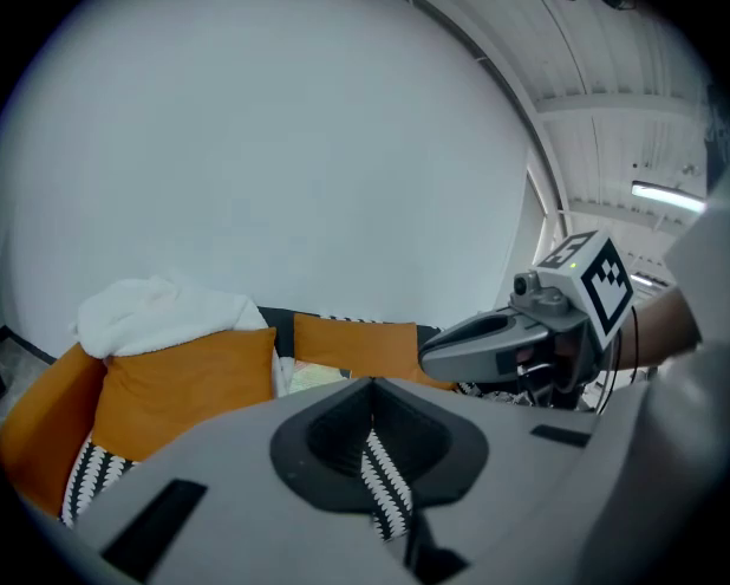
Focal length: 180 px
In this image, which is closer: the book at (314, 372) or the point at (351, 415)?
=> point at (351, 415)
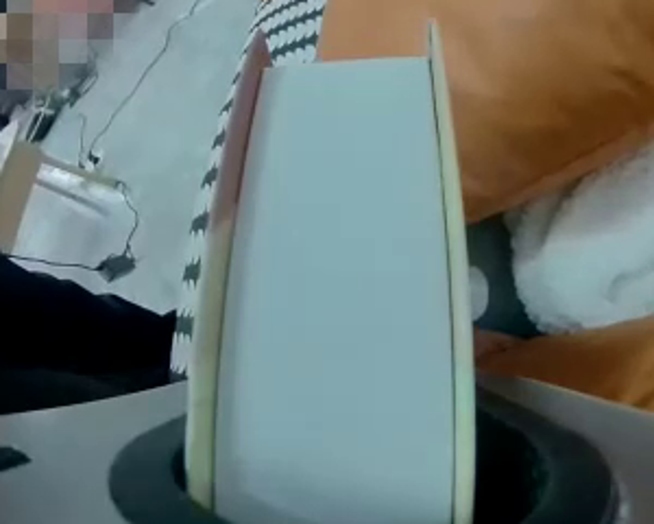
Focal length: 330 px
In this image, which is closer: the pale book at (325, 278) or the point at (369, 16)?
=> pale book at (325, 278)
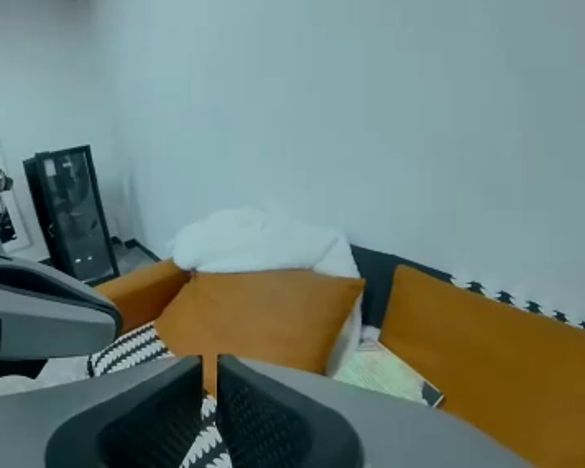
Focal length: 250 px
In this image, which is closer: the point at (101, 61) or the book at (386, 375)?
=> book at (386, 375)
